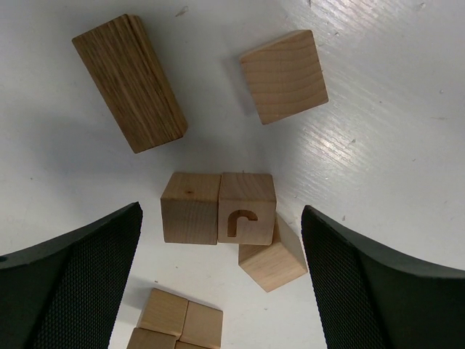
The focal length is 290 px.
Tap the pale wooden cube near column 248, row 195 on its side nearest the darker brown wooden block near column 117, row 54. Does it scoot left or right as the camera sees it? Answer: right
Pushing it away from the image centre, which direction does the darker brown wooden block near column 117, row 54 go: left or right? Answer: left
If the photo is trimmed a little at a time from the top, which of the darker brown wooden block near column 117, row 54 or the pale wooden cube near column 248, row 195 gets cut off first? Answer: the darker brown wooden block
